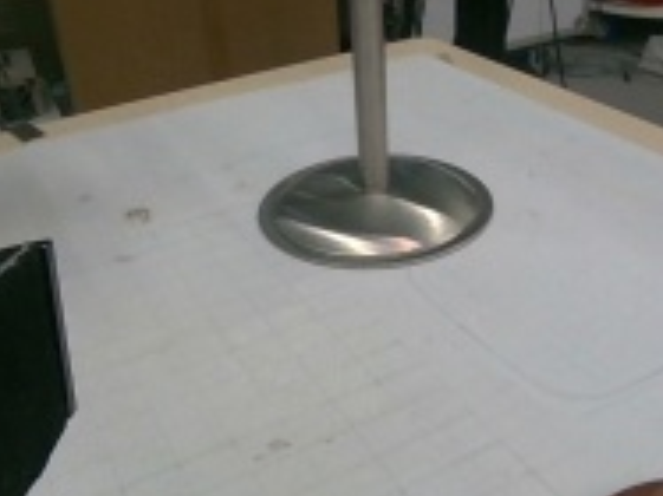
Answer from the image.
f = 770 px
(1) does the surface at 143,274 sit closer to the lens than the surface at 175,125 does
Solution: Yes.
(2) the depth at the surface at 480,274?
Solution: 41.7 centimetres.
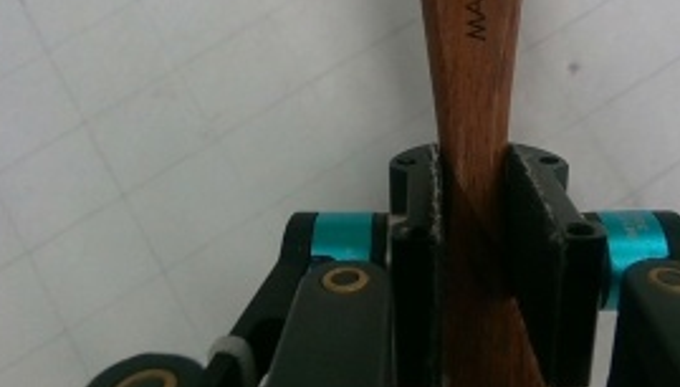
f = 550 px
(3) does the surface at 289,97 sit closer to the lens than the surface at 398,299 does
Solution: No.
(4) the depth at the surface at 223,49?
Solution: 12.9 centimetres.
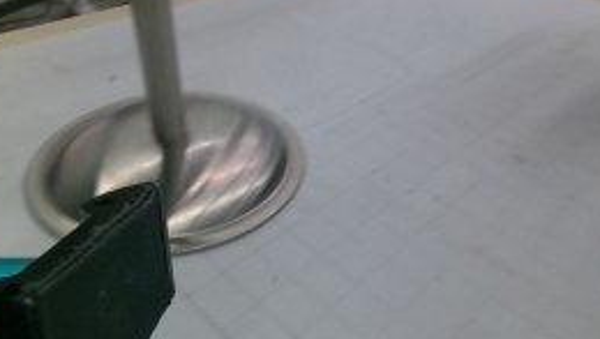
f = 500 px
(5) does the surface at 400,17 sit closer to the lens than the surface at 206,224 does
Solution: No.
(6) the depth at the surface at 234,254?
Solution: 24.0 centimetres.
